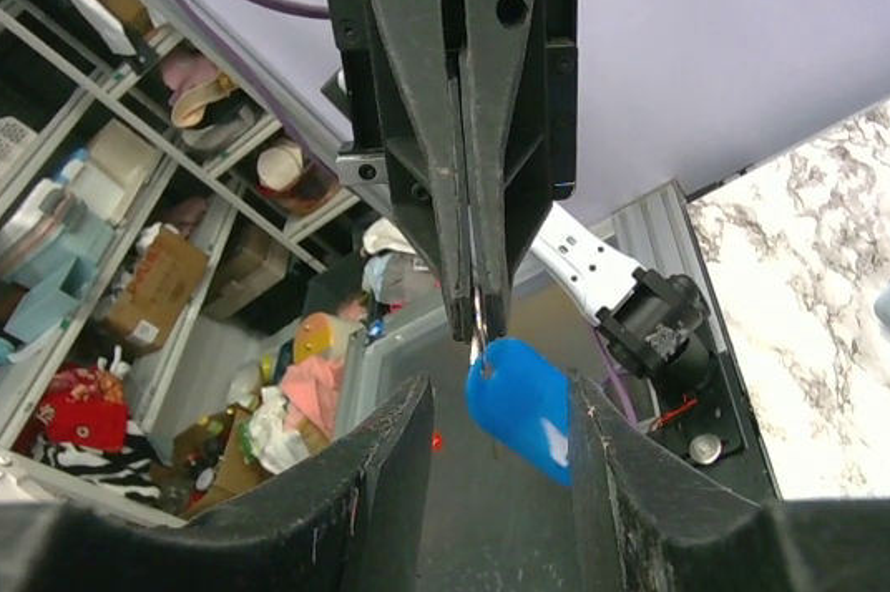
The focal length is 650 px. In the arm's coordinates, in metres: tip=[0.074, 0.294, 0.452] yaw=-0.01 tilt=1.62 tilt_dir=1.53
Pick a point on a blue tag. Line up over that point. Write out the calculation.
Blue tag: pixel (518, 403)
Going straight down, the gripper lands at: (499, 389)
Error right in the picture: about 0.004 m
Error up in the picture: about -0.004 m
Picture right, in the arm's axes = (cos(yaw), sin(yaw)) = (cos(-0.01), sin(-0.01)) = (1.000, -0.010)
Picture up, in the arm's axes = (-sin(yaw), cos(yaw)) = (0.010, 1.000)
Move = error right * picture right + error up * picture up = 0.004 * (1.000, -0.010) + (-0.004) * (0.010, 1.000) = (0.004, -0.004) m
New position = tip + move = (0.074, 0.294) + (0.004, -0.004) = (0.078, 0.290) m
Length of the move = sqrt(0.004^2 + (-0.004)^2) = 0.006 m
Lined up already (within 0.02 m)? 0.006 < 0.02, so yes
